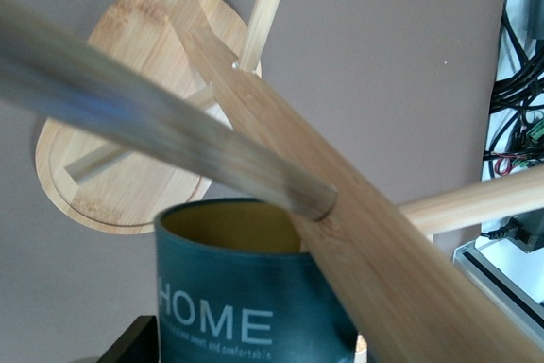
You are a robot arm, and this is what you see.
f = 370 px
Would the NumPy slice img[:, img.shape[1] // 2:] include the part of the rack near (358, 253)?
yes
For the rack near (358, 253) to come late in a sideways sweep across the picture, which side should the sweep start on, right or left?
left
